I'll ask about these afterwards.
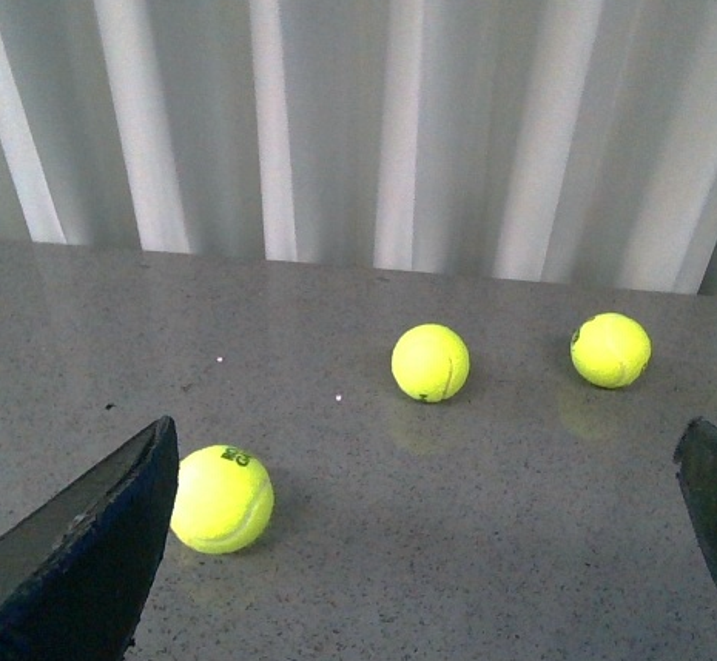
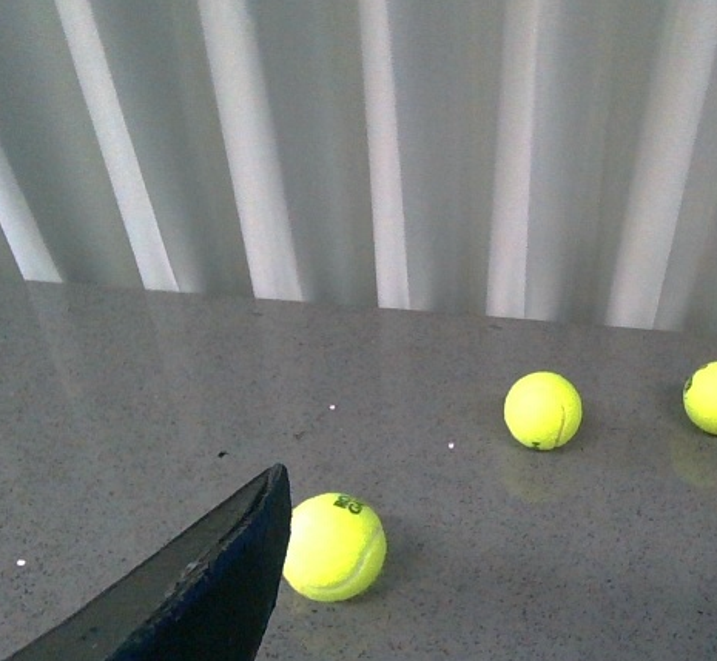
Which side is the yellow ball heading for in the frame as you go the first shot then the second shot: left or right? Right
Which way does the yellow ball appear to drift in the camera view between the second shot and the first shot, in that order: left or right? Left
